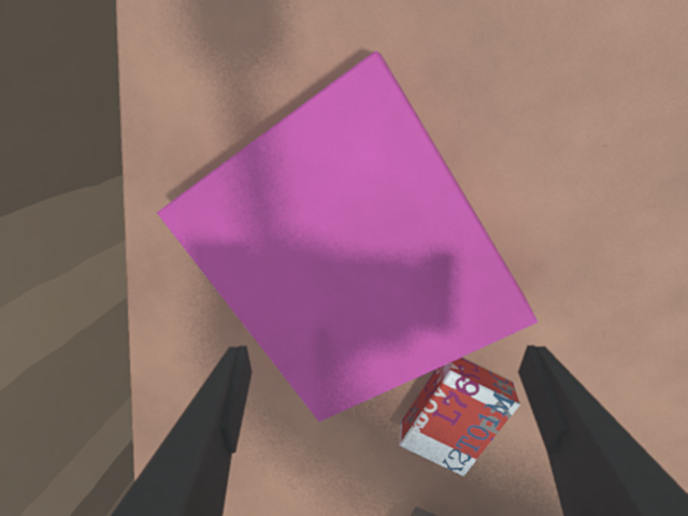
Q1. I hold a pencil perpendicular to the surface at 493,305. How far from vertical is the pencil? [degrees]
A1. 0

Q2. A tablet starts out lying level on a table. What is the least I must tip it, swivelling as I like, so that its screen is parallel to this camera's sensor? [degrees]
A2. 23

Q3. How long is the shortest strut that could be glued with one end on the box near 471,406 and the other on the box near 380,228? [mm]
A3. 8

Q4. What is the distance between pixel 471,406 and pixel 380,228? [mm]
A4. 99

